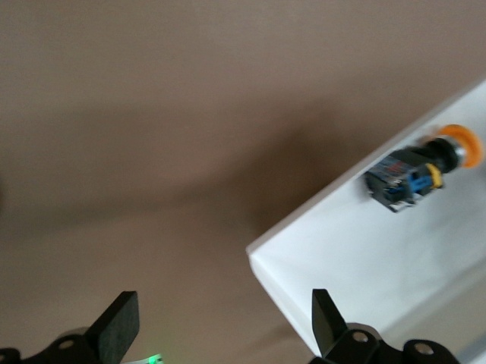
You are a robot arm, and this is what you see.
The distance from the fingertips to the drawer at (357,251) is 0.166 metres.
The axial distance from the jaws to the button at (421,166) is 0.094 metres.
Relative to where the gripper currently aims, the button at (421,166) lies 0.162 metres to the right and 0.071 metres up.
